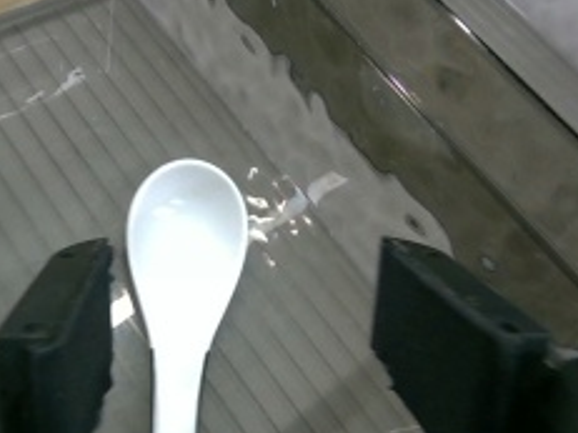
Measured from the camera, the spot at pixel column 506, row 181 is 206 millimetres away.
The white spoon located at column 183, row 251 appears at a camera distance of 187 millimetres.
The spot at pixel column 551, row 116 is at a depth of 188 millimetres.
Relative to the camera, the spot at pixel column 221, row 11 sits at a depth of 233 millimetres.
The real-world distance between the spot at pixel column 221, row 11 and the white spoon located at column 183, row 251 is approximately 110 millimetres.
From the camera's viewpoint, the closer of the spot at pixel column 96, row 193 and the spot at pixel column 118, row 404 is the spot at pixel column 118, row 404.
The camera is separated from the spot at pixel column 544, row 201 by 201 millimetres.
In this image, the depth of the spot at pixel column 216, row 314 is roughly 184 millimetres.
